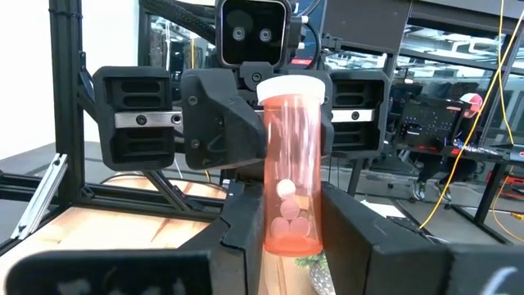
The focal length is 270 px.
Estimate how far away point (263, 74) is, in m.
0.183
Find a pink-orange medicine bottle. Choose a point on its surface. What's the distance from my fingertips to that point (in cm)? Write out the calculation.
Where the fingertips would meet: at (293, 192), depth ≈ 10.9 cm
Pink-orange medicine bottle: at (291, 93), depth ≈ 9.9 cm
Ahead = object depth − fingertip depth = 9.9 − 10.9 = -1.0 cm
Right of the fingertips ≈ -0.2 cm
Down from the fingertips ≈ -3.8 cm
Straight-line distance = √(ahead² + right² + down²) = √((-1.0)² + (-0.2)² + (-3.8)²) = 3.9 cm
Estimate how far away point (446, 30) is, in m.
3.399
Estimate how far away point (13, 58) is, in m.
1.841
